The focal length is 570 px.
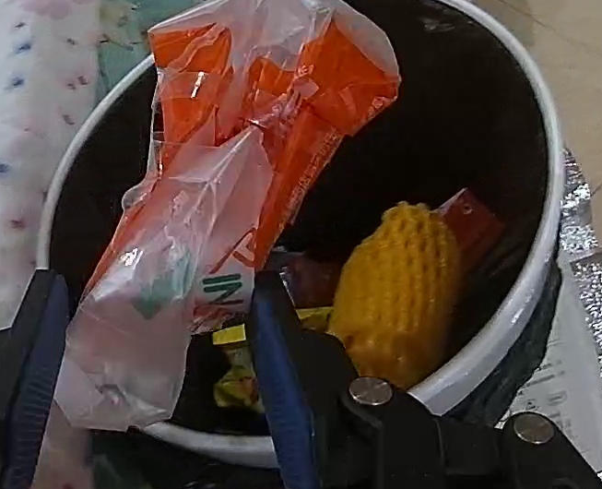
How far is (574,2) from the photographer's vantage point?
78.6 centimetres

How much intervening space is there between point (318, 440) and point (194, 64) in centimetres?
8.6

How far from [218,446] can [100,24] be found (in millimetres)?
278

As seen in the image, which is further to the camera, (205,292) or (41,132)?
(41,132)

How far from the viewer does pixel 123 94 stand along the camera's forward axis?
9.61 inches

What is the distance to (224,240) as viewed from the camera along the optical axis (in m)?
0.11

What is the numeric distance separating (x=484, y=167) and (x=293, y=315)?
18.8 centimetres

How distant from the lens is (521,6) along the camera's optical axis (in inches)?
32.00

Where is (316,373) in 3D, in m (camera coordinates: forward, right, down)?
(0.093, 0.003, 0.021)

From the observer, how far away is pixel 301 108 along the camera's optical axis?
125 millimetres

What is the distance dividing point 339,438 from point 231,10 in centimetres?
9.5

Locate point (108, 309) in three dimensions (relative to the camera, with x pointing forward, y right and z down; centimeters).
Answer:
(11.1, -3.8, 1.4)

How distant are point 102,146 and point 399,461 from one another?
209mm

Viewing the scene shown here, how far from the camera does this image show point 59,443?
0.17 m

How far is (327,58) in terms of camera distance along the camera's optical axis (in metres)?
0.12

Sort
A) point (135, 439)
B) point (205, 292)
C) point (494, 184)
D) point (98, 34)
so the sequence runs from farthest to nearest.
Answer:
point (98, 34) > point (494, 184) > point (135, 439) > point (205, 292)

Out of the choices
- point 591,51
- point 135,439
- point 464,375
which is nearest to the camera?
point 464,375

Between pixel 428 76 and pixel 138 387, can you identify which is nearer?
pixel 138 387

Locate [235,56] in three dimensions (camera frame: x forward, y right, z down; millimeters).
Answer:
(120, -14, -41)

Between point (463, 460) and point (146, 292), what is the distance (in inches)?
2.64

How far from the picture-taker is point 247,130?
11.9 cm

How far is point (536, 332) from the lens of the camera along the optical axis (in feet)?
0.56

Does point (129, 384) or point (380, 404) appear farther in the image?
point (129, 384)
